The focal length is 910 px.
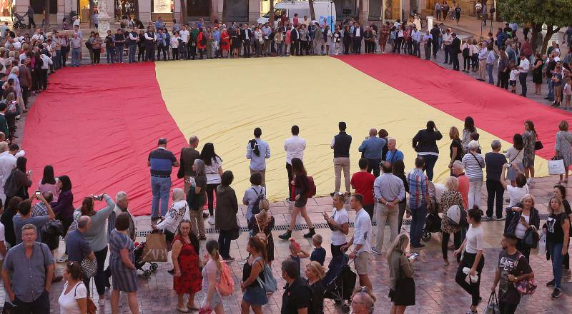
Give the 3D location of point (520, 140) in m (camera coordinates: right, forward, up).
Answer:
(4.20, 16.25, 0.29)

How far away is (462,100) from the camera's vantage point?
1002 inches

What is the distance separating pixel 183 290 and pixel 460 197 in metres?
4.66

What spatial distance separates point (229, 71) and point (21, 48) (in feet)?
21.6

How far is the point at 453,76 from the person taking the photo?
2892 cm

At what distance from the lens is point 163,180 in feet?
50.2

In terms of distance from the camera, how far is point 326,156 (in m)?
19.8

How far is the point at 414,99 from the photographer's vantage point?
25.4 m

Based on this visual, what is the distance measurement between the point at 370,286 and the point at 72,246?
3893 millimetres

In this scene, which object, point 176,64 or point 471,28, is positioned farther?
point 471,28

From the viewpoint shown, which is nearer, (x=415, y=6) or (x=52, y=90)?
(x=52, y=90)

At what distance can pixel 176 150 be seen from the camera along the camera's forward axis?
20.0 metres

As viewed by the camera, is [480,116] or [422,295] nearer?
[422,295]

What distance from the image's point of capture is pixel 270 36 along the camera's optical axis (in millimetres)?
34000

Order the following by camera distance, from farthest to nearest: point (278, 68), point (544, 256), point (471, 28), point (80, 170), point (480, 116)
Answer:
point (471, 28) → point (278, 68) → point (480, 116) → point (80, 170) → point (544, 256)

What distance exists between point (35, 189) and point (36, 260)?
7.32 metres

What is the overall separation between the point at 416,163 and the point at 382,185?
724mm

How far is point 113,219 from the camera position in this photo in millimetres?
12688

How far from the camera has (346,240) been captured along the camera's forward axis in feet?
40.8

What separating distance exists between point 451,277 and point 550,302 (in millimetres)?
1503

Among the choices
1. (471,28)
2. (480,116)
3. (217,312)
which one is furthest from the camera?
(471,28)

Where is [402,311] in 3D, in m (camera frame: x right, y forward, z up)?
(1.42, 11.06, -1.89)

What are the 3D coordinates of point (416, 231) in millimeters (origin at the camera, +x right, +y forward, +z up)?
(2067, 14344, -1183)
